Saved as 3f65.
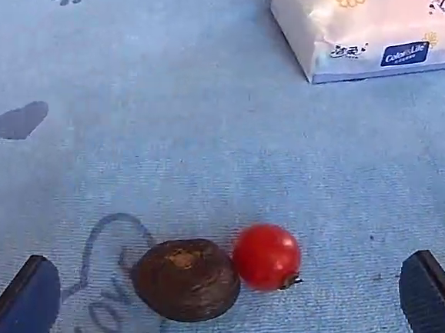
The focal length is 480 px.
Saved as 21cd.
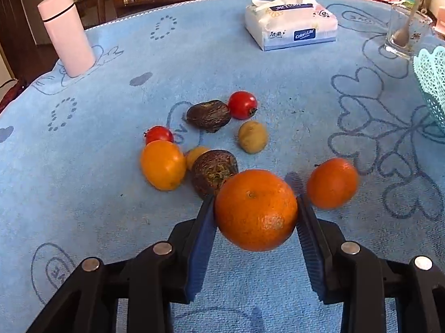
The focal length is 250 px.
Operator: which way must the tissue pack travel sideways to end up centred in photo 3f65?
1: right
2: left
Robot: 2
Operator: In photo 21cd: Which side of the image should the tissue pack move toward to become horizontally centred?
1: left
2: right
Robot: 1
